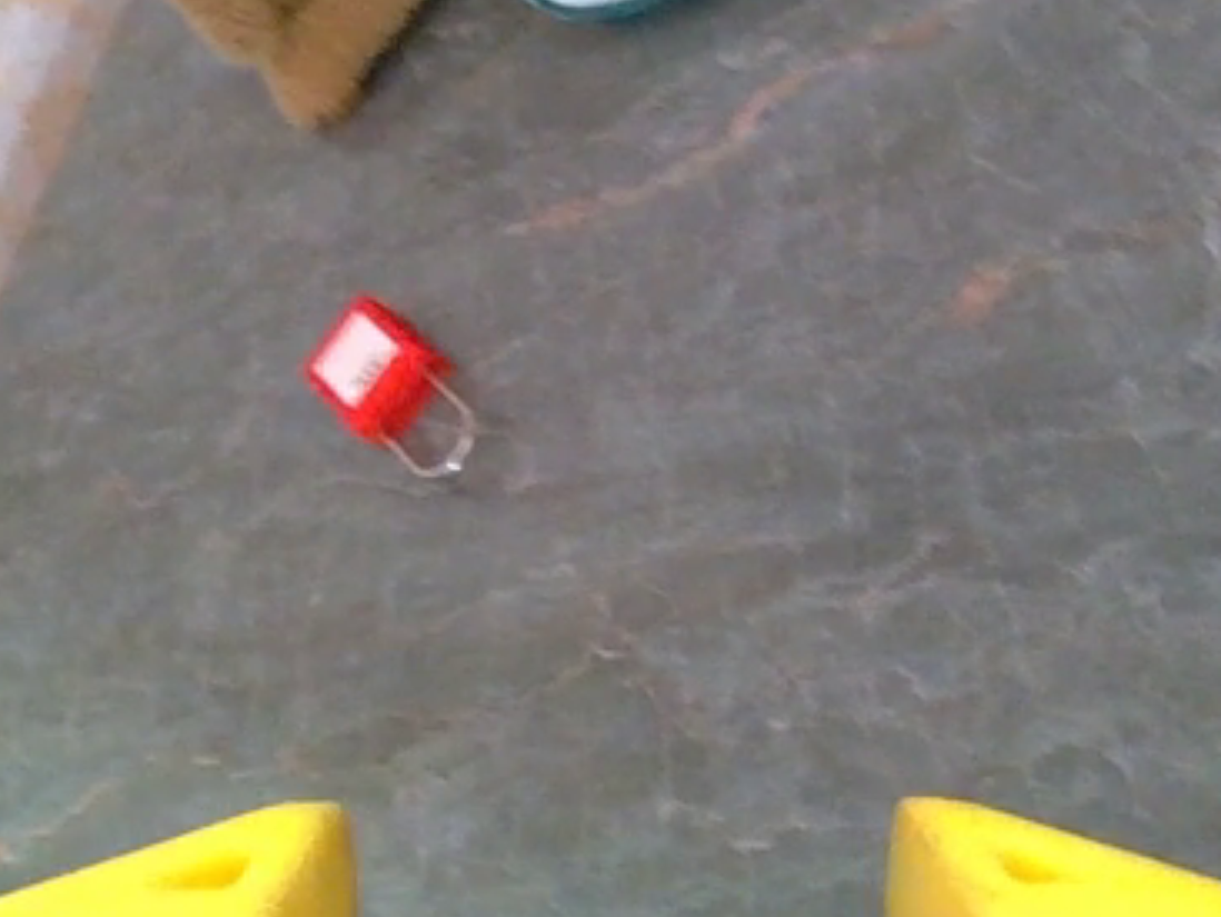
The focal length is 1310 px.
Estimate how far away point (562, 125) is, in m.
0.488
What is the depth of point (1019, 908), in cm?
7.3
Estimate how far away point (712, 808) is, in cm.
34.3
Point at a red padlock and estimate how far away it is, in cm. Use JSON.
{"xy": [378, 368], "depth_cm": 46.0}
